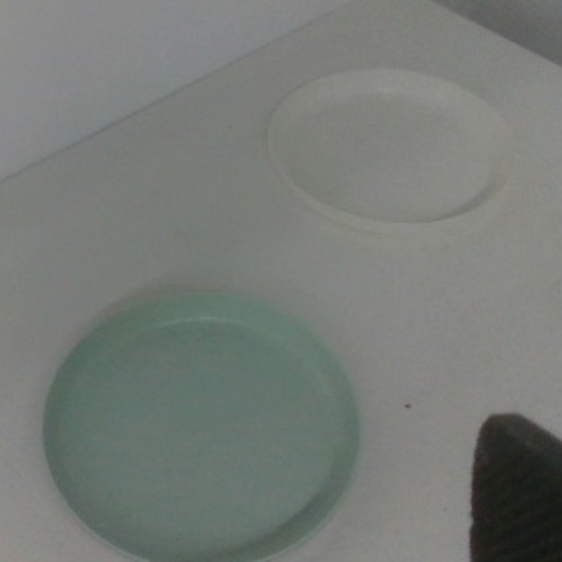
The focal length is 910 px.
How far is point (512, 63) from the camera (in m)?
0.783
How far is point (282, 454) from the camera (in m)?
0.534
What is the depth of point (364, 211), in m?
0.668
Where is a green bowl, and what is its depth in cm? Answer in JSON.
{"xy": [203, 422], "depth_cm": 55.4}
